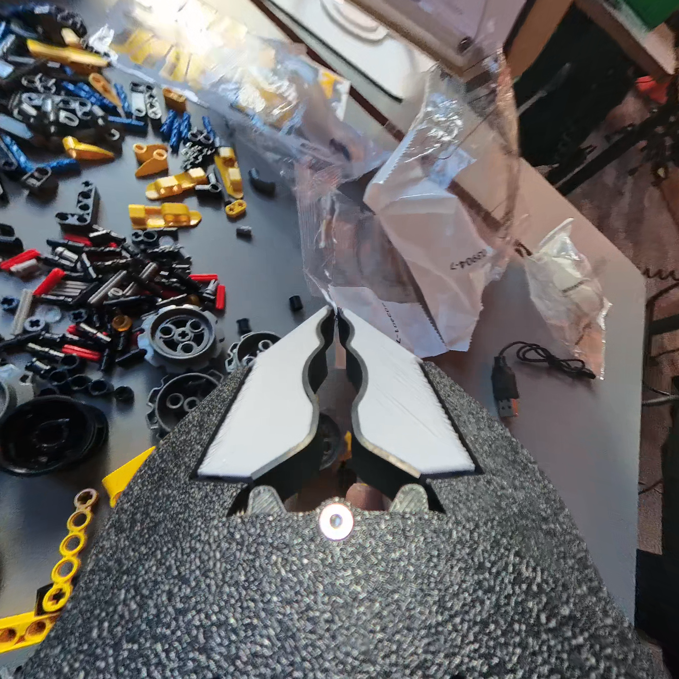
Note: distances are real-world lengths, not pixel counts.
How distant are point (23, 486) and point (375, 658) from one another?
161 mm

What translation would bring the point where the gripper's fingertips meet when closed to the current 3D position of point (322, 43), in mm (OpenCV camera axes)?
(-18, -306, 155)

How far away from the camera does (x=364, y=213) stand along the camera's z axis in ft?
0.539

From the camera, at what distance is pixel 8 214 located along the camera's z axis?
15.0cm

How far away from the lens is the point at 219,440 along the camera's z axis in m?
0.071

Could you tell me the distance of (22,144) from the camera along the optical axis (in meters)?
0.163

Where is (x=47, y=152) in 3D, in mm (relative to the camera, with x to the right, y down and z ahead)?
(-172, -110, 168)

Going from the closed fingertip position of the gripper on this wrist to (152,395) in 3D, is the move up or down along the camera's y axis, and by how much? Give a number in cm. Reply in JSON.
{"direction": "down", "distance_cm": 4.2}

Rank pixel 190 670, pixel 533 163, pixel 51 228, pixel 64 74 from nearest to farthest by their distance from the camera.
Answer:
pixel 190 670, pixel 51 228, pixel 64 74, pixel 533 163

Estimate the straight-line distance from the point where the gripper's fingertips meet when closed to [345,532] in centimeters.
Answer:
11.3

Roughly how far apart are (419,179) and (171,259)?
0.151 metres

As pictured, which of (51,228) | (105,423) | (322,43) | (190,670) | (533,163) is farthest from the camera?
(533,163)

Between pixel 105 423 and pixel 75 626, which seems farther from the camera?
pixel 105 423

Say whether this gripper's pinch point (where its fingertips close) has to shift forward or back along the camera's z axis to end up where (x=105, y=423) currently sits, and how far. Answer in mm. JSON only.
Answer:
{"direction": "back", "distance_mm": 19}

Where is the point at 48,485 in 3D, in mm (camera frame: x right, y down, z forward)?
(-125, 63, 122)

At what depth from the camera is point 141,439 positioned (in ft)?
0.454

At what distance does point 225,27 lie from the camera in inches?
10.18

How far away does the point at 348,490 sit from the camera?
16.2 centimetres

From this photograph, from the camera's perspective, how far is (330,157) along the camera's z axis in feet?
0.754

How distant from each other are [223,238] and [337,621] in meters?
0.201

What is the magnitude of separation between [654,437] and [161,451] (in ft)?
5.278

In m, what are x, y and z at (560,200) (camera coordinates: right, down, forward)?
(0.303, -0.191, 0.391)

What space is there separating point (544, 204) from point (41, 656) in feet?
1.655

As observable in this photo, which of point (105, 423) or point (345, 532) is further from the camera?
point (105, 423)

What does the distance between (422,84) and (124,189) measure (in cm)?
36.6

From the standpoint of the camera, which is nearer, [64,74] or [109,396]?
[109,396]

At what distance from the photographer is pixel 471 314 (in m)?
0.187
